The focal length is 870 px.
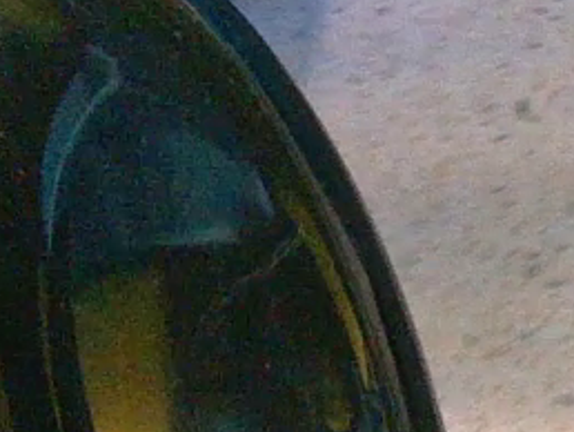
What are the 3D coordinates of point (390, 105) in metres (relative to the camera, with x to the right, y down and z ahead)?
(0.027, -0.028, 0.223)

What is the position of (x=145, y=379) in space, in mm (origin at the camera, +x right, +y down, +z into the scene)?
(-24, 29, 163)

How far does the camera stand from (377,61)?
0.740 ft

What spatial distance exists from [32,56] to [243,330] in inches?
2.22

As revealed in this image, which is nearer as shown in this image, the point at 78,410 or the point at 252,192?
the point at 252,192

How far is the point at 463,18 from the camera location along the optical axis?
0.684ft

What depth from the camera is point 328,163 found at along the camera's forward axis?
82mm

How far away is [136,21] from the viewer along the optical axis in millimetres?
120

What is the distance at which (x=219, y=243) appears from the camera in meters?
0.137

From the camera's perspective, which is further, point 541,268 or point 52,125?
point 541,268

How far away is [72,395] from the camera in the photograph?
0.598 feet

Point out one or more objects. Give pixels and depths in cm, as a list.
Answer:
- black plate (154, 297): 15.5 cm

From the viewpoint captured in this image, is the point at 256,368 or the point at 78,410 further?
the point at 78,410

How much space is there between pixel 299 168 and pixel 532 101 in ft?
0.423

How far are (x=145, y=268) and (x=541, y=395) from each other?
0.323ft

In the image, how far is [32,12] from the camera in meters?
0.140

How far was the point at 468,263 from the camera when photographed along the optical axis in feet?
0.686
